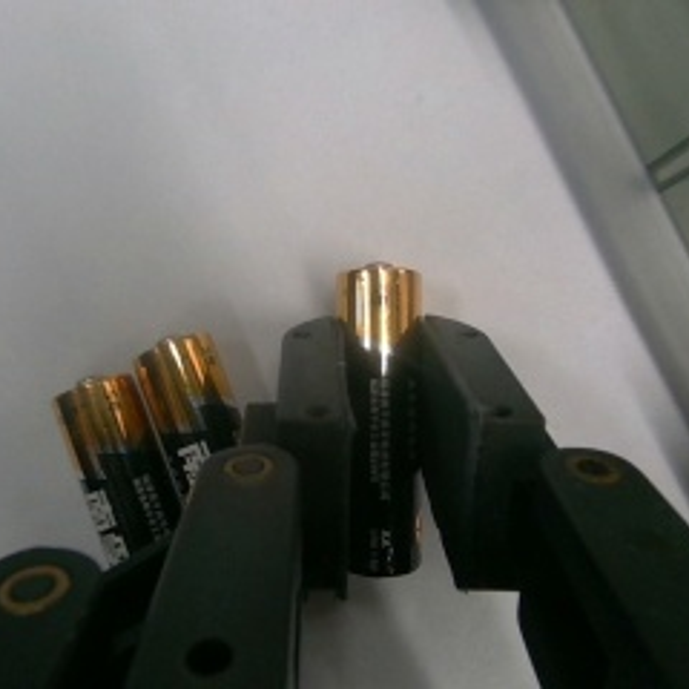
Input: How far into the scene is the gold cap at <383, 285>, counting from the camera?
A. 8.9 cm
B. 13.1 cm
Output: A
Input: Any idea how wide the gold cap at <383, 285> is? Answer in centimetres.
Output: 1.2 cm
